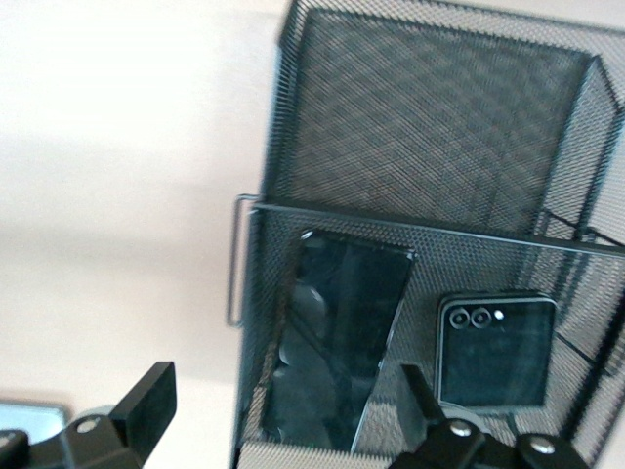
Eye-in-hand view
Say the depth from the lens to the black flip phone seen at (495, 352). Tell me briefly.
Somewhere near 9.6 inches.
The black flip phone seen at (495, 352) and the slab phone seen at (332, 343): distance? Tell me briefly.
About 4.2 inches apart.
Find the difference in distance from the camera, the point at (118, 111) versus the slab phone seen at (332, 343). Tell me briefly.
Just about 3.4 inches.
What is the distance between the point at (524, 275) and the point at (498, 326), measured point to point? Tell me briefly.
Roughly 1.5 inches in a straight line.
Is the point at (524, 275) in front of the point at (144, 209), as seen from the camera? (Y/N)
Y
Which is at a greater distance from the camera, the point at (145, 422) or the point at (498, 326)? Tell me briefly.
The point at (498, 326).
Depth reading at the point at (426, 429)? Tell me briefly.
The camera is 4.5 inches from the point at (426, 429).
